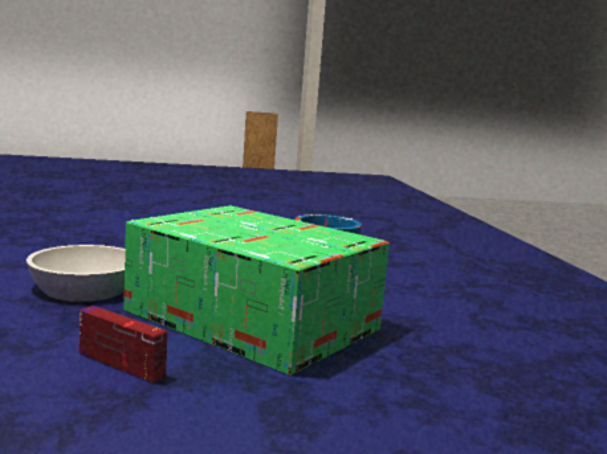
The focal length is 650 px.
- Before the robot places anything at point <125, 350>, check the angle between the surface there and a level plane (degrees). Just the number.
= 90
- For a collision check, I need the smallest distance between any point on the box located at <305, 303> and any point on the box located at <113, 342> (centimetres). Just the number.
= 4.7
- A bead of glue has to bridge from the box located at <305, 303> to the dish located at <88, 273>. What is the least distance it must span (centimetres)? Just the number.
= 1.5
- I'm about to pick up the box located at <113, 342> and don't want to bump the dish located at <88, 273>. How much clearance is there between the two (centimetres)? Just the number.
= 7.0
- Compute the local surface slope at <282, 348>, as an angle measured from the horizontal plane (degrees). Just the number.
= 90
